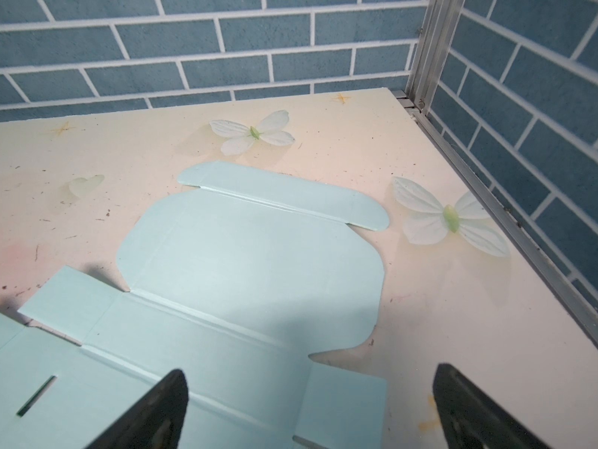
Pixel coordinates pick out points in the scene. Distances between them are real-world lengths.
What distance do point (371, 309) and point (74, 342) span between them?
20.4cm

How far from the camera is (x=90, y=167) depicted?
0.964 ft

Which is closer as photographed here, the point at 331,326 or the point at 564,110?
the point at 331,326

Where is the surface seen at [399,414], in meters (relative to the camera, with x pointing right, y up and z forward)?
(0.058, -0.101, 0.138)

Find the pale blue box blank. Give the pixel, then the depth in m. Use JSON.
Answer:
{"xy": [252, 253], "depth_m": 0.211}

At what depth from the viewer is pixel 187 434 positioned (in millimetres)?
136

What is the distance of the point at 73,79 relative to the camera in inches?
14.42

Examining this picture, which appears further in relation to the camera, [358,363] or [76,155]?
[76,155]

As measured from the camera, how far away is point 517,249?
20.9 centimetres

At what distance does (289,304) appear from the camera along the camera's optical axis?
0.597ft

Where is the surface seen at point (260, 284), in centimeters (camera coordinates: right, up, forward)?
(-2.8, -4.3, 19.3)

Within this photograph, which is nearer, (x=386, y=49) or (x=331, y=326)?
(x=331, y=326)

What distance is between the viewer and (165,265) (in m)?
0.207

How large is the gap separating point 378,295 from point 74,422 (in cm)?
19.6

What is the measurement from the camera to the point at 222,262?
8.11 inches

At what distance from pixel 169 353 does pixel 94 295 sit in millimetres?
78

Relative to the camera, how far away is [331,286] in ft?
0.621

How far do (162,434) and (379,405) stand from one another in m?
0.111
